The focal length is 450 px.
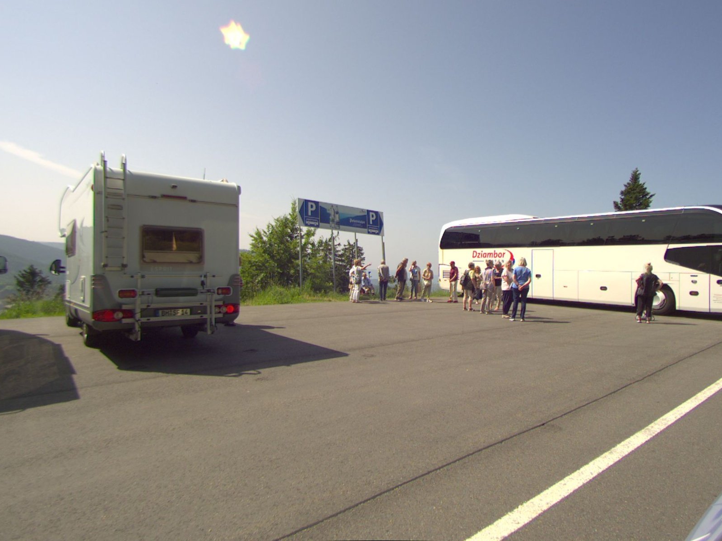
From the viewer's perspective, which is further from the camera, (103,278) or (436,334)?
(436,334)

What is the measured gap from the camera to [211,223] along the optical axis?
25.4ft

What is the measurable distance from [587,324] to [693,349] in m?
3.45

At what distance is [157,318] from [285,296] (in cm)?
1119

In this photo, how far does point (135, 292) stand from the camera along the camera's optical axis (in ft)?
22.0

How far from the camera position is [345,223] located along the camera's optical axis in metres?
21.9

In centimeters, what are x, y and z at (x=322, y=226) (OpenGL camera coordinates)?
(-180, 201, -2109)

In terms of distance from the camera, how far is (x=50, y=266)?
10718mm

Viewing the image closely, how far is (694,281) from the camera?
518 inches

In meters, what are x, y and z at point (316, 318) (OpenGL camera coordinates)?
(-1.21, -1.25, -12.33)

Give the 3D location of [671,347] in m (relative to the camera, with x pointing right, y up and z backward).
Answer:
(5.80, -1.39, -8.13)

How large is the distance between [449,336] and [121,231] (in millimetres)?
6292

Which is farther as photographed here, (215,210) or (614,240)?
(614,240)

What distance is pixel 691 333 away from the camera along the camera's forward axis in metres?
9.82

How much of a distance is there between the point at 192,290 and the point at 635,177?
166ft

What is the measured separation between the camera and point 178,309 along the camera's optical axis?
7.37 metres

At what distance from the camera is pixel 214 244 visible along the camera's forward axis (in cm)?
778

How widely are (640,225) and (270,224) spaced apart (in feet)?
51.7

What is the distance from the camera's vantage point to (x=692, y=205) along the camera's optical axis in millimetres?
13213

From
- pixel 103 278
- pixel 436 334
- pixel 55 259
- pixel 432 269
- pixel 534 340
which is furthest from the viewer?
pixel 432 269

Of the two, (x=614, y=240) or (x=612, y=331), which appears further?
(x=614, y=240)

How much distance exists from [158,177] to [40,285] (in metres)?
9.78

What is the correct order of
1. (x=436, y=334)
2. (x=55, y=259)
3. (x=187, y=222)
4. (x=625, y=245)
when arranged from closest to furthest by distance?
(x=187, y=222) < (x=436, y=334) < (x=55, y=259) < (x=625, y=245)
